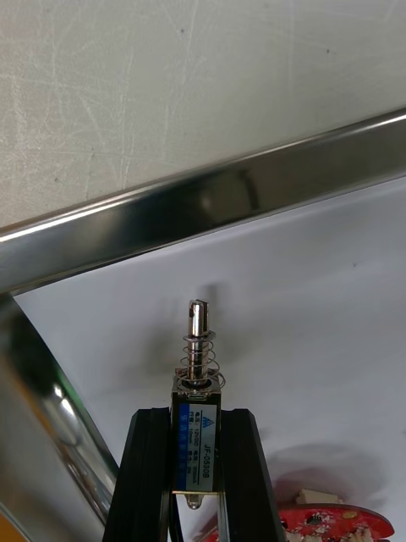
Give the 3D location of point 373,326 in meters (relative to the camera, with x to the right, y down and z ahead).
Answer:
(0.065, 0.023, 0.121)

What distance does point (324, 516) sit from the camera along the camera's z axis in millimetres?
135

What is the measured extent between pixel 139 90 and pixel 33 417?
0.342 feet

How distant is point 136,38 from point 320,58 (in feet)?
0.159

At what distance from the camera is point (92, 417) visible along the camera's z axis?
0.393 ft

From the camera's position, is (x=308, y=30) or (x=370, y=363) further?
(x=370, y=363)

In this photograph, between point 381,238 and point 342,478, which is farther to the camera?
point 342,478

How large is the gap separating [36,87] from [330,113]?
0.078 meters

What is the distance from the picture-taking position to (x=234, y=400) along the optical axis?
0.125 meters

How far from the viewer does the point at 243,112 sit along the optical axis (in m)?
0.090

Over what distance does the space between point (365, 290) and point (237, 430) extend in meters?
0.064

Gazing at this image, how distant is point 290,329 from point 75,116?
9.4 centimetres

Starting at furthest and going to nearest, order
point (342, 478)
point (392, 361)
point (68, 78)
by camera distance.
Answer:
point (342, 478), point (392, 361), point (68, 78)

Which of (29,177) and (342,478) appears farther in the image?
(342,478)

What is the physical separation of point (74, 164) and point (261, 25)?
0.060 meters

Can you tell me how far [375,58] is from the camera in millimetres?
89

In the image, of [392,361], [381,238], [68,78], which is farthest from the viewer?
[392,361]

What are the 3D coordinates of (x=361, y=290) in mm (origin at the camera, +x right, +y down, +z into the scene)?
(58, 9, 114)

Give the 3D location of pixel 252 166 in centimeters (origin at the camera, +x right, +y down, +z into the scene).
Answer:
(1.1, -1.9, 6.6)

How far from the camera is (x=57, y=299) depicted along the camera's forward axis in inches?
3.97

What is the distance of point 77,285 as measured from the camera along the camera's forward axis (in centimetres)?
10.0

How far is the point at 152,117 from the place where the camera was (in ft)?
0.288

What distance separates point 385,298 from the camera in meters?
0.117
